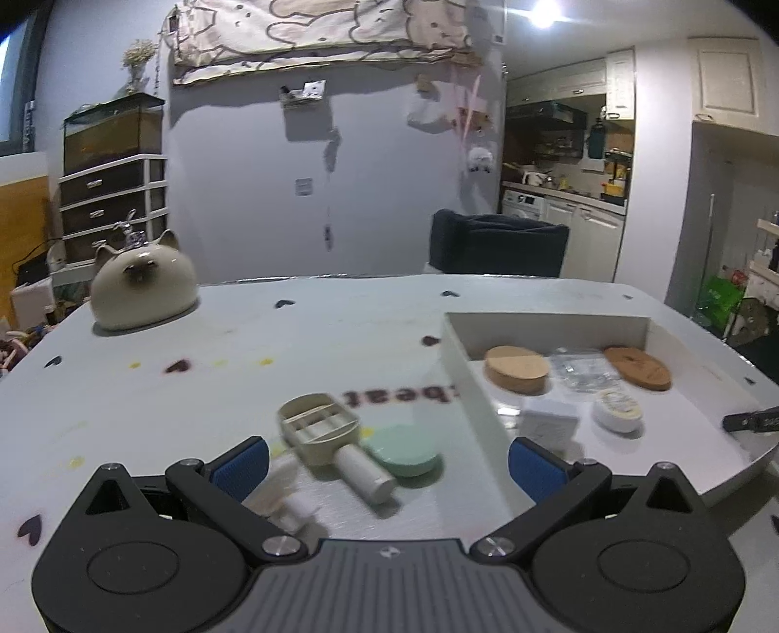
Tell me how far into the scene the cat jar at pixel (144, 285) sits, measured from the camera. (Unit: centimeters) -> 40.3 cm
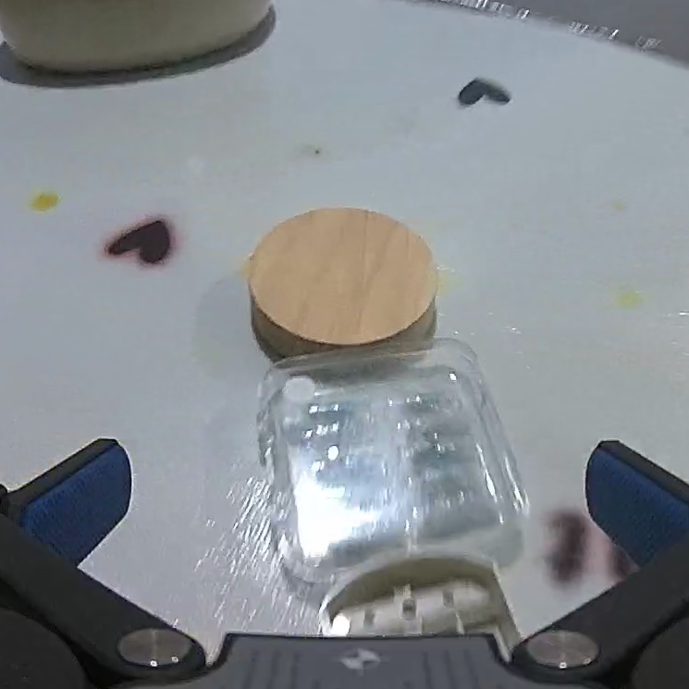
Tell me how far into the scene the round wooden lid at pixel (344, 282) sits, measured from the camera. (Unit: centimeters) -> 24.2 cm
